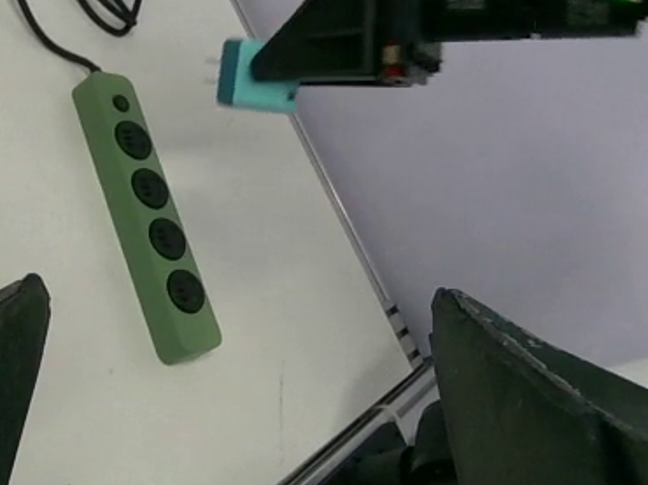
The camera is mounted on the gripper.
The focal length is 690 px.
From the camera's view, is the claim 'the strip is not left of the plug' mistaken?
Answer: yes
Which is horizontally closer to the image's right edge, the strip or the plug?
Answer: the plug
